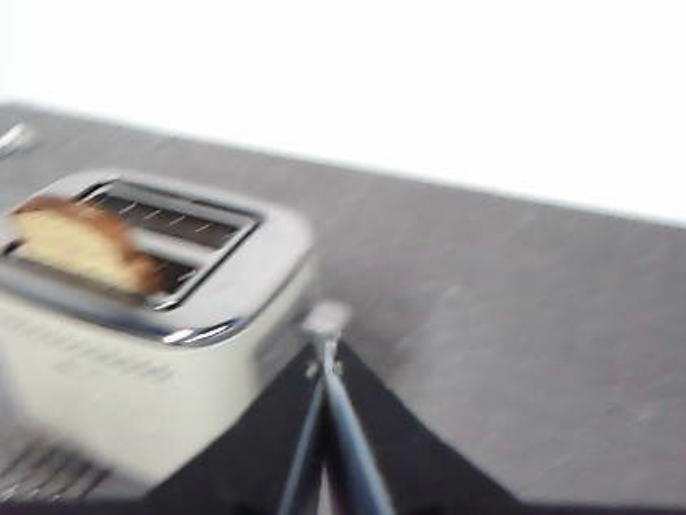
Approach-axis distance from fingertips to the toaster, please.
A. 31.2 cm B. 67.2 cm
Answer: A.
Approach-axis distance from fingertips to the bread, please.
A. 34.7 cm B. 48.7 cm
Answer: A.
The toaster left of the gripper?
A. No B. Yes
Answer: B.
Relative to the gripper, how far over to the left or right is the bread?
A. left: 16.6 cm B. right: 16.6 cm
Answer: A.
